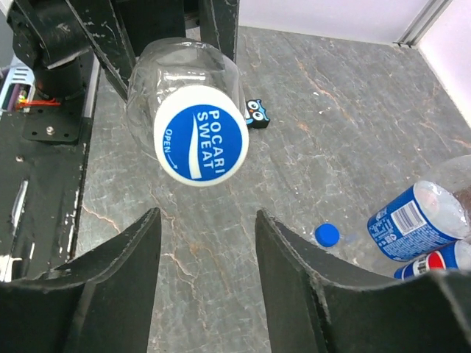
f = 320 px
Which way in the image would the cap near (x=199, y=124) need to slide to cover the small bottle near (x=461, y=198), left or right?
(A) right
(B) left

(A)

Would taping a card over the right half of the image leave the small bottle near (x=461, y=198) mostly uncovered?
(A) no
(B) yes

(A)

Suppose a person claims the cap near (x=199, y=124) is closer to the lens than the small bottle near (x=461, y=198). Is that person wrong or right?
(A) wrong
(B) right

(B)

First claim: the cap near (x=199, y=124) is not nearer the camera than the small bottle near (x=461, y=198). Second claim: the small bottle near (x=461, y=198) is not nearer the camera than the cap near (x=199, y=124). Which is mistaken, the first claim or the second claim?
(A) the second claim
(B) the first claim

(B)

